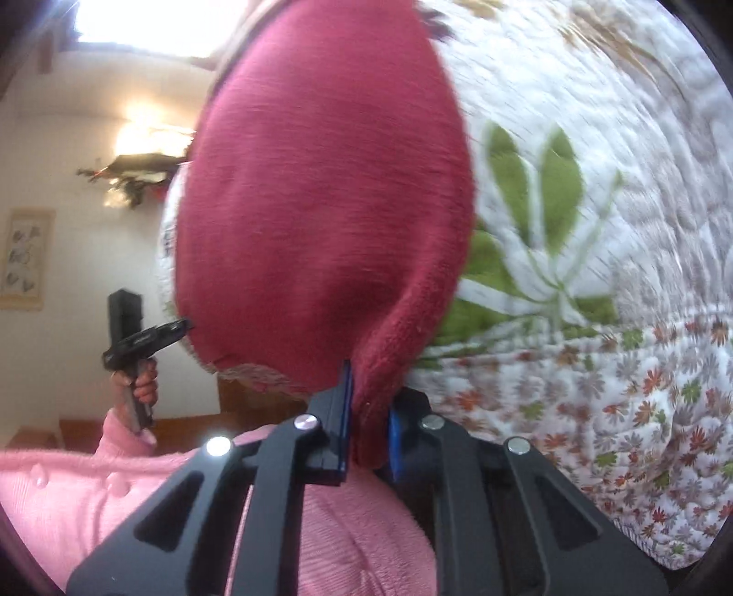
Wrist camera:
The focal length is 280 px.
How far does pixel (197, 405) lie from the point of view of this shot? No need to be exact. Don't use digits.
Two hundred seventeen centimetres.
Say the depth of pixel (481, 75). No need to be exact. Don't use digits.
Nine centimetres.
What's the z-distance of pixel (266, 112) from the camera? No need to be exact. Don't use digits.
Thirteen centimetres.
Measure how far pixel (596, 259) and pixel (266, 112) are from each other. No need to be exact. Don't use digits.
Nineteen centimetres.
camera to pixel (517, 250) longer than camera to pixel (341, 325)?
No.
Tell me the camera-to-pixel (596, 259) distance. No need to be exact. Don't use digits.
Eight centimetres.
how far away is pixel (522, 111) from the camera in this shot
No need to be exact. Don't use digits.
Nine centimetres.
